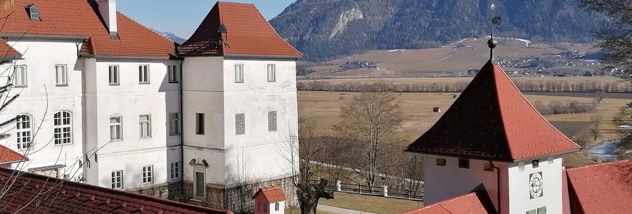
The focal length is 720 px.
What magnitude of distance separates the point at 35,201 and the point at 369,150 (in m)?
37.1

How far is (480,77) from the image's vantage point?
18.3 metres

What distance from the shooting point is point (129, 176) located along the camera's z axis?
102 ft

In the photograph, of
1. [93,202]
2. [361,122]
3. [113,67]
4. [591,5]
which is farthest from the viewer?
[361,122]

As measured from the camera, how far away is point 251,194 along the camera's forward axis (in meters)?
33.2

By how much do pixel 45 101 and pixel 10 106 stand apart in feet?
5.51

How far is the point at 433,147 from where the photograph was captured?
1783 cm

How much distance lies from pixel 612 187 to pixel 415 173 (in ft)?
92.5

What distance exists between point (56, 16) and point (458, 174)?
18688 millimetres

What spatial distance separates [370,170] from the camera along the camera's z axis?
48808mm

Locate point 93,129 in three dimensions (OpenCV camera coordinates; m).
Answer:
(-9.04, 0.90, 29.65)

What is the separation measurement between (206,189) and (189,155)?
5.89 ft

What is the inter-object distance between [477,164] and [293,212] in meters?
17.7

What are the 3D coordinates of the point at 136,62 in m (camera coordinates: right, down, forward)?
(-7.65, -1.89, 30.95)

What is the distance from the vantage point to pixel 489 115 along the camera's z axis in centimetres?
1753

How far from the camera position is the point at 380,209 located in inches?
1375

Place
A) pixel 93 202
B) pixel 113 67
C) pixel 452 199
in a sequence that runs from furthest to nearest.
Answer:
1. pixel 113 67
2. pixel 452 199
3. pixel 93 202

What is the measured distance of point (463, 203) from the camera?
16.2m

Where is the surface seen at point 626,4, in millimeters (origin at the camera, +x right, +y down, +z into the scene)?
(8122, -2668, 18792)

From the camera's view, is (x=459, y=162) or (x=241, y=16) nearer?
(x=459, y=162)

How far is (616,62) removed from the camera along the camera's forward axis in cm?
1997

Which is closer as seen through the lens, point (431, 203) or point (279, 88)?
point (431, 203)

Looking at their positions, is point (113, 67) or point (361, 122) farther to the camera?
point (361, 122)
